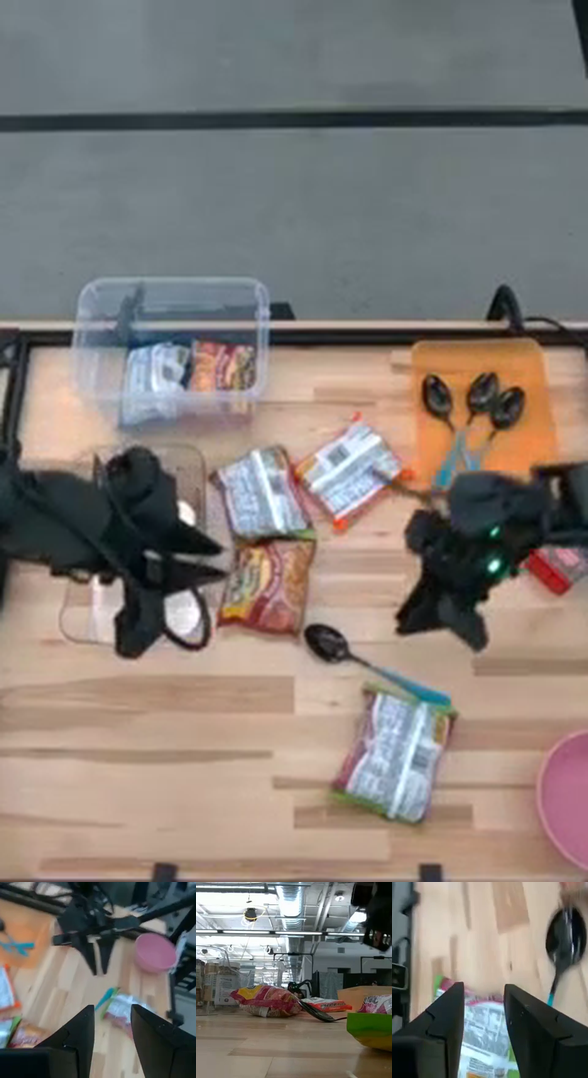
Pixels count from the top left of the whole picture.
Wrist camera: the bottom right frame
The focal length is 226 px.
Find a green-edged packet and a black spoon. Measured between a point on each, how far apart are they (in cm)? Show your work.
Green-edged packet: at (480, 1036), depth: about 23.8 cm
Black spoon: at (566, 939), depth: about 22.3 cm
Offset across the image: about 13.2 cm
Depth offset = 23.8 - 22.3 = 1.5 cm
Total distance = sqrt(offset across the image^2 + depth offset^2) = sqrt(13.2^2 + 1.5^2) = 13.3 cm
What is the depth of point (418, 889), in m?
0.475
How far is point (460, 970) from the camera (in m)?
0.332
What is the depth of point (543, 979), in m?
0.248
